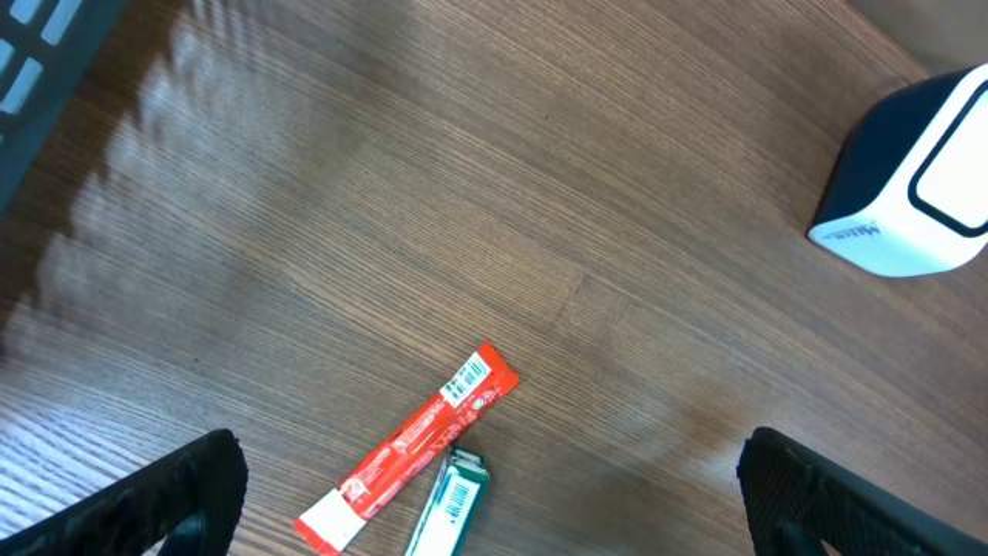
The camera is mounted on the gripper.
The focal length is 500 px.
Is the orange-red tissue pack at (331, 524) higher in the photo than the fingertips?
No.

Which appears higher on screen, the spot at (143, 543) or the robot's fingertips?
The robot's fingertips.

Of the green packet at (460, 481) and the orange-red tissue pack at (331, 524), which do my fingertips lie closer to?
The green packet.

